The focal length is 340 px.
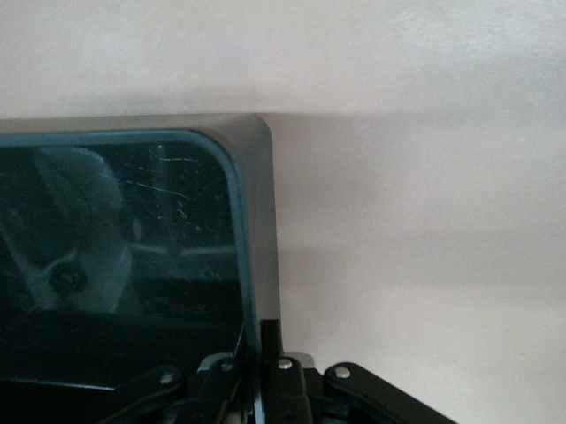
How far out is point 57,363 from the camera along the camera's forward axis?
0.863 feet

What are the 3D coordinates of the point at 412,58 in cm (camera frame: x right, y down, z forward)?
(6.2, -7.6, 16.7)

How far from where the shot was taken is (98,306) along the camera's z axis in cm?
26.0

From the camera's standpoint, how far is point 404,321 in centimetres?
22.8

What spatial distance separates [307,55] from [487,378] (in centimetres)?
24.5

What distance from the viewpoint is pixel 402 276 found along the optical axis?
0.704 ft

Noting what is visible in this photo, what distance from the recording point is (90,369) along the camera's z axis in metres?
0.259

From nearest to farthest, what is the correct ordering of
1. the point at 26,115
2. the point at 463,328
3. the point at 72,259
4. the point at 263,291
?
the point at 263,291, the point at 26,115, the point at 463,328, the point at 72,259

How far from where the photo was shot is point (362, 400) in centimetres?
9.7

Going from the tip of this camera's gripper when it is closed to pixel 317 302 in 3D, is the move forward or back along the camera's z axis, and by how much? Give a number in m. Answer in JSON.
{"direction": "forward", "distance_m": 0.066}

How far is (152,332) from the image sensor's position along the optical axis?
0.841ft

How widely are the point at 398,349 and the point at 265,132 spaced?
0.174 meters

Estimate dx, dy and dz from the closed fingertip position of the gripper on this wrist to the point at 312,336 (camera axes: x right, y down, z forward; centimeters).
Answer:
(3.0, 2.7, 7.7)

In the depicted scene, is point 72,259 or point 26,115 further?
point 72,259

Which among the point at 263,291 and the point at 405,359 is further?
the point at 405,359

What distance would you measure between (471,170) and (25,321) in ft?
1.109

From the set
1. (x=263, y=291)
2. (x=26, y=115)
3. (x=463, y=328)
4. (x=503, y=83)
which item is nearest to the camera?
(x=263, y=291)

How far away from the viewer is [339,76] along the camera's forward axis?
0.174 m

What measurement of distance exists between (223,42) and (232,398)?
0.527ft

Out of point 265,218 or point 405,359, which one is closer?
point 265,218

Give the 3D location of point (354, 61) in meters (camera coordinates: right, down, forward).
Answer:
(0.034, -0.076, 0.170)

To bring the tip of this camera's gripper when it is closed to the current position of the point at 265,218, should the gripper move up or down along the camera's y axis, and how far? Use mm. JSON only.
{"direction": "up", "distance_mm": 57}

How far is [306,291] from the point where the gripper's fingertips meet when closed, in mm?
68

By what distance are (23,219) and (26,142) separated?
0.156 metres

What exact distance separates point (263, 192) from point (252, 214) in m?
0.035

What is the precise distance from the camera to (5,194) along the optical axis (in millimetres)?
223

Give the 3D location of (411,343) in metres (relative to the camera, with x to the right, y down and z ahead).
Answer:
(0.087, 0.089, 0.234)
